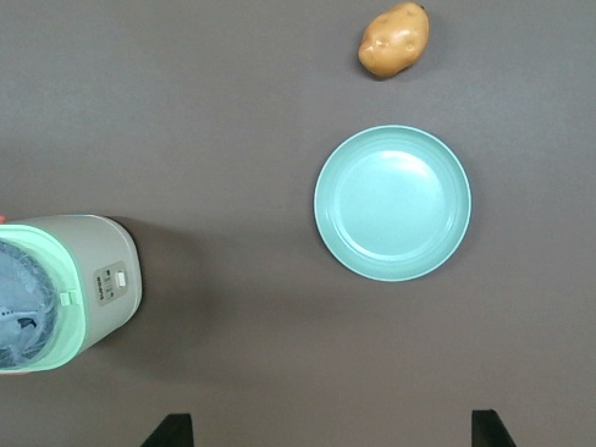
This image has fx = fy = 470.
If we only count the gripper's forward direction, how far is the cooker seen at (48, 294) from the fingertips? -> 12 in
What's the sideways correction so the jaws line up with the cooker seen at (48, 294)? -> left: 12 in
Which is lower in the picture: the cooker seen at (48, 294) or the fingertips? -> the fingertips
